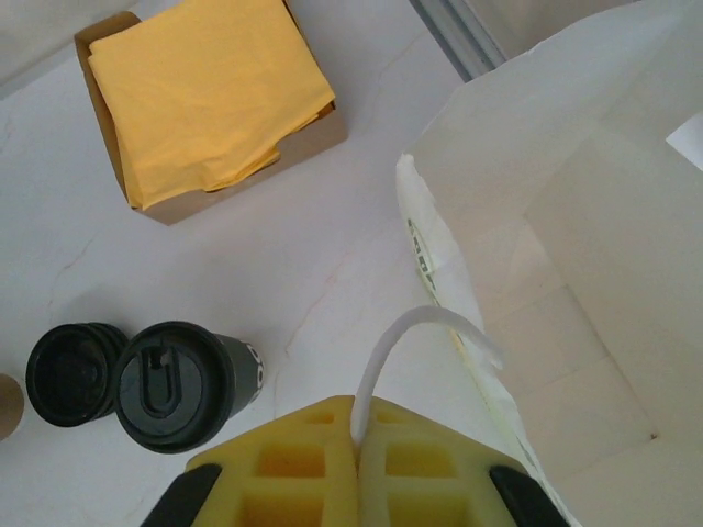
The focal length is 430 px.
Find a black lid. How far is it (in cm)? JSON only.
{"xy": [174, 373], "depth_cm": 28.3}
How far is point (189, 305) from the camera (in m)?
0.42
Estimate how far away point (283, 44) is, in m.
0.41
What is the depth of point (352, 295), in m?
0.40
